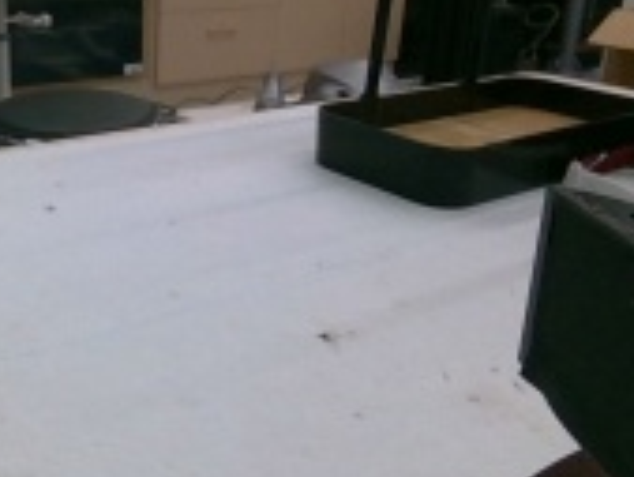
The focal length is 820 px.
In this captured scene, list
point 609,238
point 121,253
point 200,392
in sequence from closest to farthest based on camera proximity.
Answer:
1. point 609,238
2. point 200,392
3. point 121,253

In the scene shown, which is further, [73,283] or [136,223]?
[136,223]

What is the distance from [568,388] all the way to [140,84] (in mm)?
2972

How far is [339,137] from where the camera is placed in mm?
436

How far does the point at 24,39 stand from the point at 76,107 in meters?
1.388

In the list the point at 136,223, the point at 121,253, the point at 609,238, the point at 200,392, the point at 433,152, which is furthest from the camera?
the point at 433,152

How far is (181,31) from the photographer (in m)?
2.954

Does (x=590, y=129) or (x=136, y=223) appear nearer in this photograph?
(x=136, y=223)

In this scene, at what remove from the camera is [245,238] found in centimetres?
35.1

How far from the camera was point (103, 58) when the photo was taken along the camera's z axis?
281.3cm

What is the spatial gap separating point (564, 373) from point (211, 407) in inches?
5.85

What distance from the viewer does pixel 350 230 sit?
0.369 meters

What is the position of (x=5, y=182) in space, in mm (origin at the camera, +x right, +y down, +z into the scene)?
(-156, -28, 388)

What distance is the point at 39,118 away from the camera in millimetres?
1319

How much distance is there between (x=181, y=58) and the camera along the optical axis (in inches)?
117.89

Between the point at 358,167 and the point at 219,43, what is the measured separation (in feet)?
9.077

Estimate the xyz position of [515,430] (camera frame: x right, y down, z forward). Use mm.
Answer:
(52, 52, 244)

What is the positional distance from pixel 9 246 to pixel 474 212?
0.709 ft

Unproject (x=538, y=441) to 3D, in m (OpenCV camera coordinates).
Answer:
(0.057, 0.054, 0.240)

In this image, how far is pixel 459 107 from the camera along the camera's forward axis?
1.781 feet

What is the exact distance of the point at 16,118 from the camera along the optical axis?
131.3 cm

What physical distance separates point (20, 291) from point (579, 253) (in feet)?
0.761

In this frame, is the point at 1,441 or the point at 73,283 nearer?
the point at 1,441
